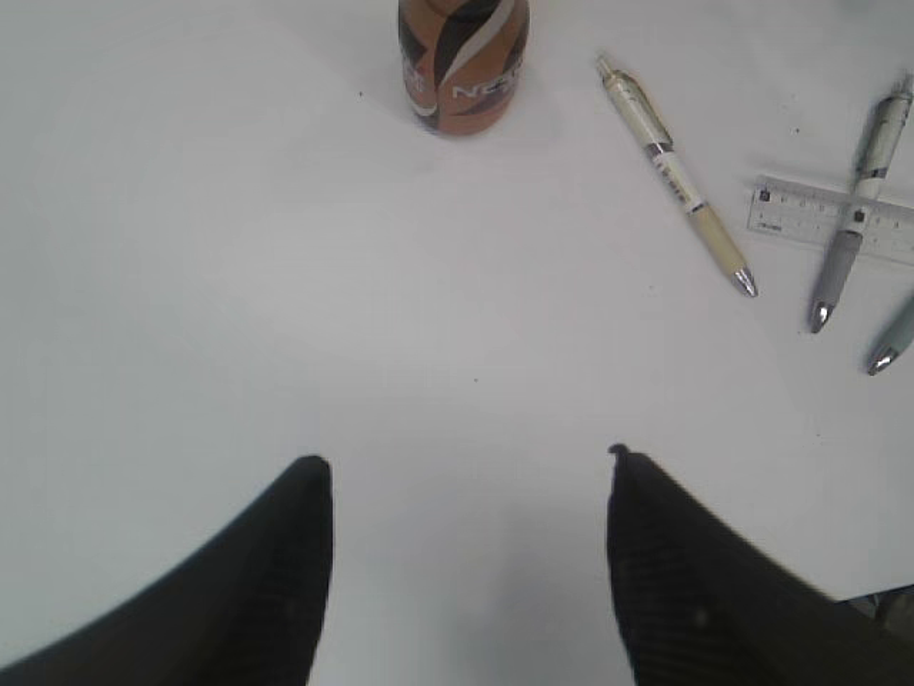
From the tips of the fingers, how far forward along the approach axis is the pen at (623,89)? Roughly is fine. 11 inches
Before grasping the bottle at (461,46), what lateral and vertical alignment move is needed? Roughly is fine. 0 inches left, then 3 inches up
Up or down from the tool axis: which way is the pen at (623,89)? up
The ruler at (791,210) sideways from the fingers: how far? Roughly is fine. 7 inches right
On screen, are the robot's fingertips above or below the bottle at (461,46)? below
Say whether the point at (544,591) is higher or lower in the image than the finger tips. lower
